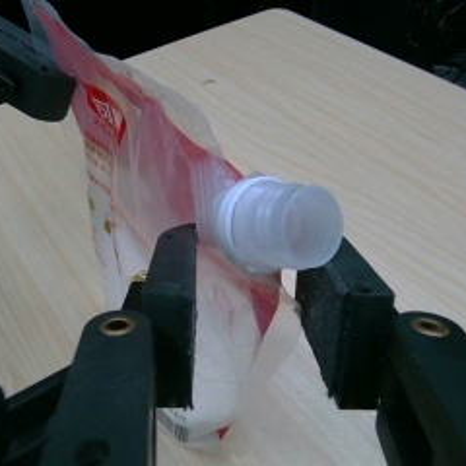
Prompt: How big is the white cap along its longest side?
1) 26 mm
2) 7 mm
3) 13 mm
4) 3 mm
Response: 1

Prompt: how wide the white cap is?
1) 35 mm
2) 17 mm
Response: 2

